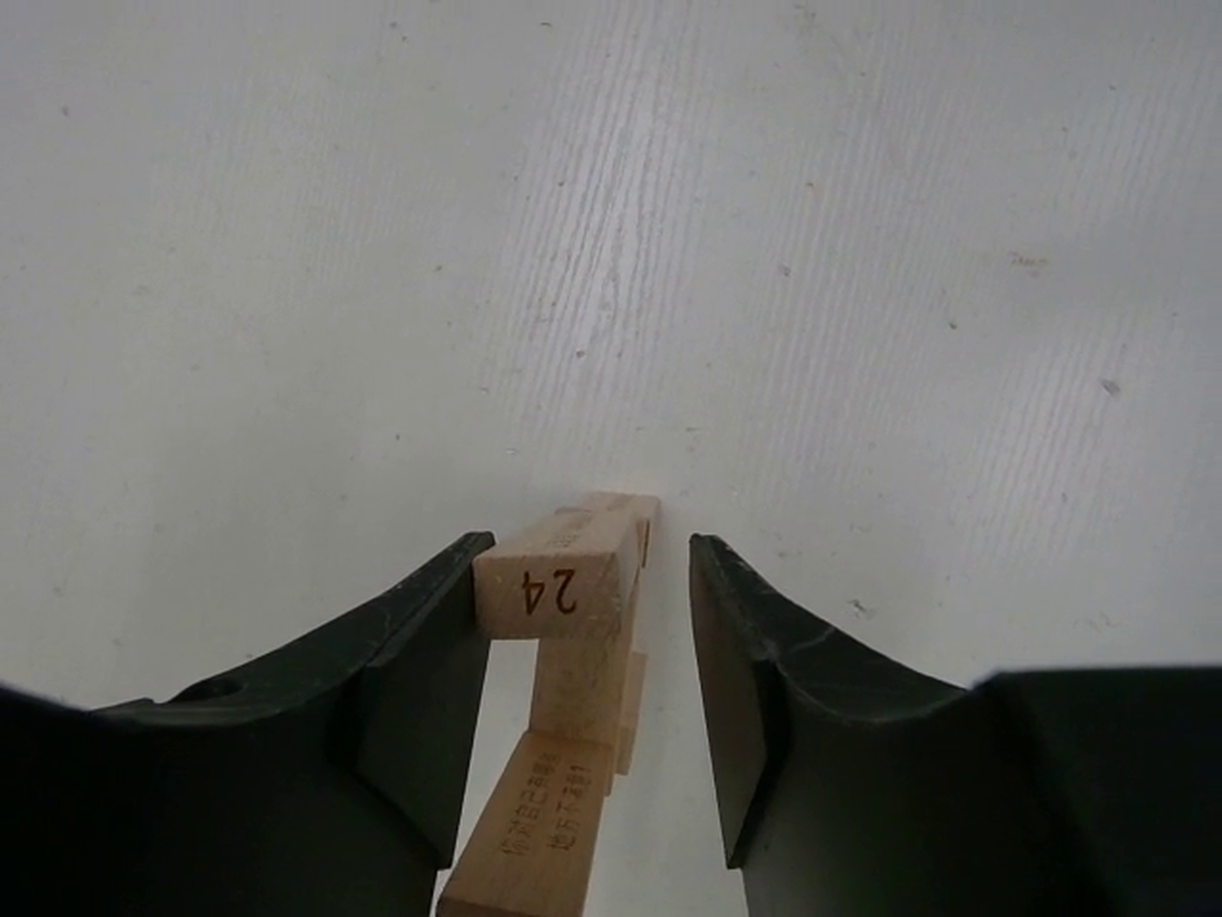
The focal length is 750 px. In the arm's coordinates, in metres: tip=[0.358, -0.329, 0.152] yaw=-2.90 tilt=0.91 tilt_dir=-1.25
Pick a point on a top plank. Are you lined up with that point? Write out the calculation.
Top plank: pixel (554, 593)
Going straight down, the gripper lands at: (587, 550)
Gap right in the image ≈ -0.001 m
Gap up in the image ≈ -0.005 m
Image right, in the arm's axes = (cos(yaw), sin(yaw)) = (cos(-2.90), sin(-2.90)) = (-0.971, -0.239)
Image up, in the arm's axes = (-sin(yaw), cos(yaw)) = (0.239, -0.971)
Move = gap right × image right + gap up × image up = -0.001 × (-0.971, -0.239) + (-0.005) × (0.239, -0.971) = (0.000, 0.005) m
New position = tip + move = (0.358, -0.329) + (0.000, 0.005) = (0.358, -0.324) m
Length of the move = √(0.000² + 0.005²) = 0.005 m
Lined up (within 0.02 m)? 0.005 < 0.02, so yes
